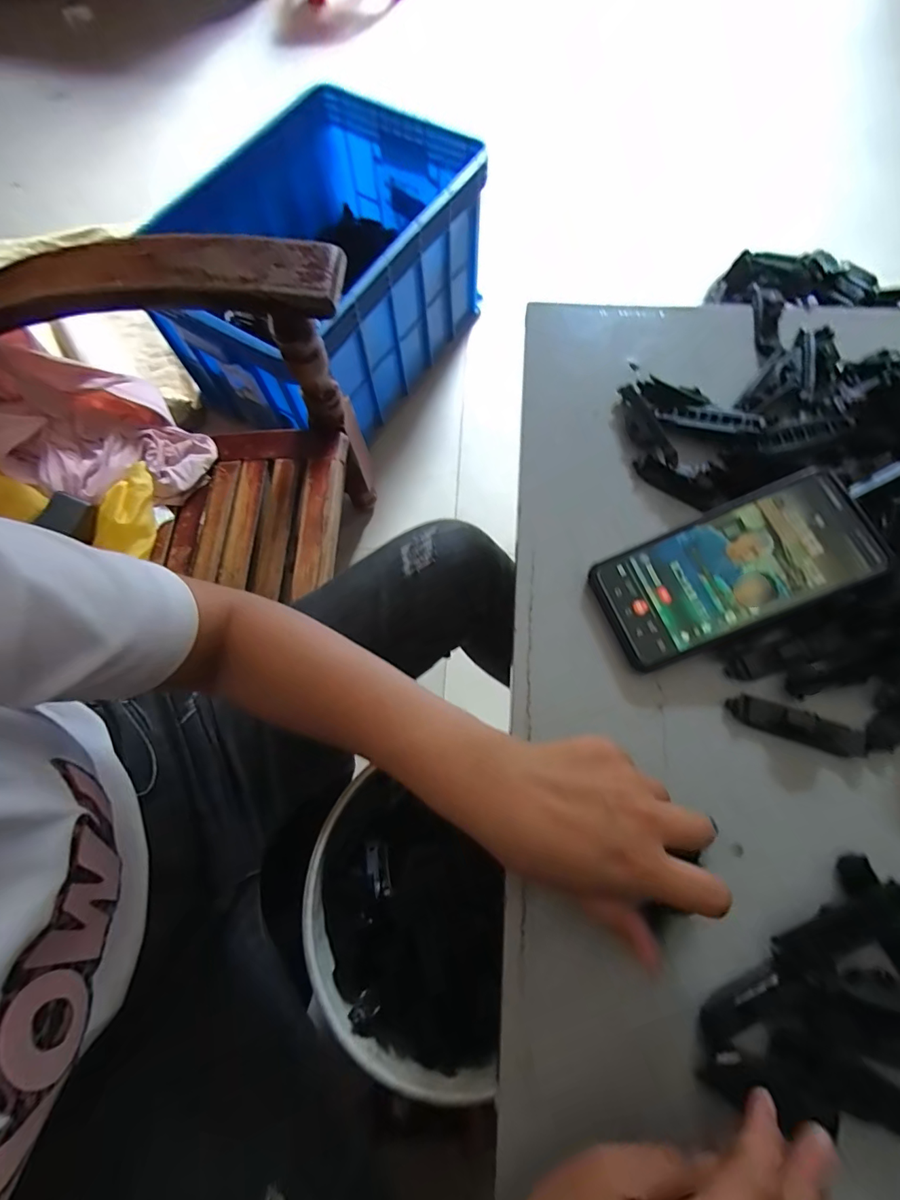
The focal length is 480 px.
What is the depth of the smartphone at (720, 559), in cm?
31.4
